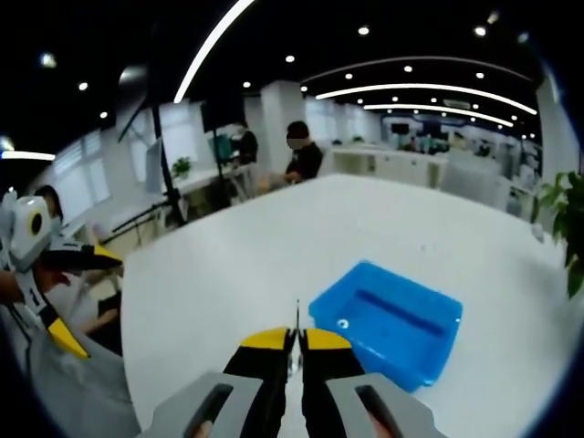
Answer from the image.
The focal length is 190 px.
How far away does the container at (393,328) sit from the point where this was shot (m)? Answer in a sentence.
Along the camera's viewing axis, the container at (393,328) is 0.217 m out.
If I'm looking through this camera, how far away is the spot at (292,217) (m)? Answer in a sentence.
Relative to the camera, the spot at (292,217) sits at a depth of 0.591 m.
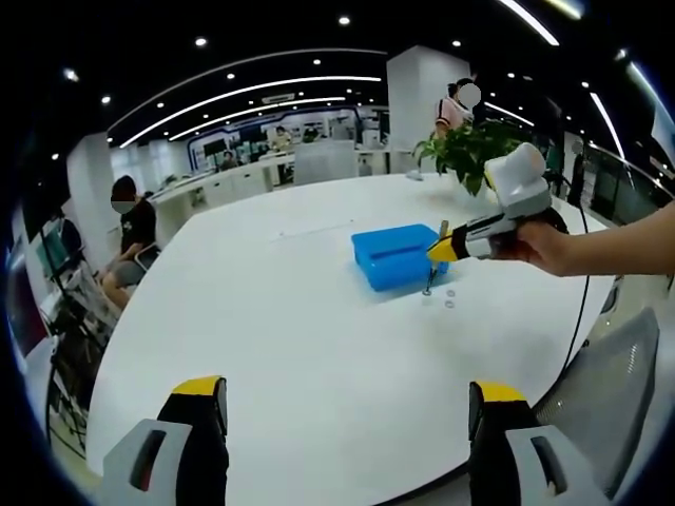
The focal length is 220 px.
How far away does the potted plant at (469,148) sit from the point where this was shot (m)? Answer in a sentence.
Along the camera's viewing axis, the potted plant at (469,148) is 0.536 m out.
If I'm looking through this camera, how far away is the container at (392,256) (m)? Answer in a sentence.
Relative to the camera, the container at (392,256) sits at a depth of 0.450 m.
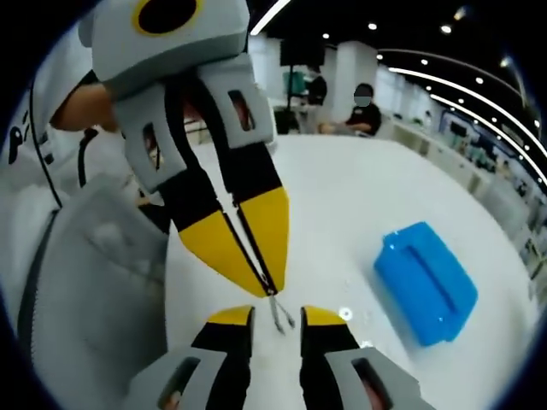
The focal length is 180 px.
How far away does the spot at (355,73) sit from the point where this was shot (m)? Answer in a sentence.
Along the camera's viewing axis, the spot at (355,73) is 2.323 m out.
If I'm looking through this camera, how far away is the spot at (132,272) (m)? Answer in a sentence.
Relative to the camera, the spot at (132,272) sits at a depth of 0.188 m.
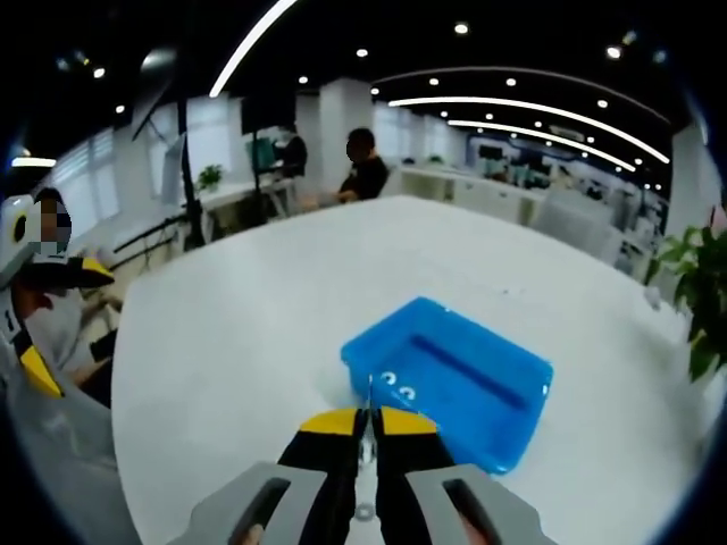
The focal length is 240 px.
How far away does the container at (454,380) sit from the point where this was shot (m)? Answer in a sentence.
Along the camera's viewing axis, the container at (454,380) is 0.229 m out.
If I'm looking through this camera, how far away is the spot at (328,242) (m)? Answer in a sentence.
Relative to the camera, the spot at (328,242) sits at a depth of 0.561 m.
